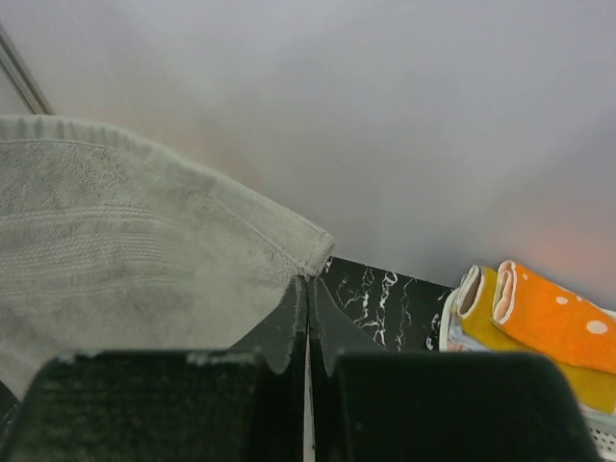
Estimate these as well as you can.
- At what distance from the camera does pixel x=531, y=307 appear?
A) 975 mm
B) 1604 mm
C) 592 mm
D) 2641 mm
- C
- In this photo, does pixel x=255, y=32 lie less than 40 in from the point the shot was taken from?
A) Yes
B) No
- A
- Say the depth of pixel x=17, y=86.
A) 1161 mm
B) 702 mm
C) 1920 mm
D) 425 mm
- B
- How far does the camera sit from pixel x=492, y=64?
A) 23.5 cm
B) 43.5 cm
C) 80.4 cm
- B
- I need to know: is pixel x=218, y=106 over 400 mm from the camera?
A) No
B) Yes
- B
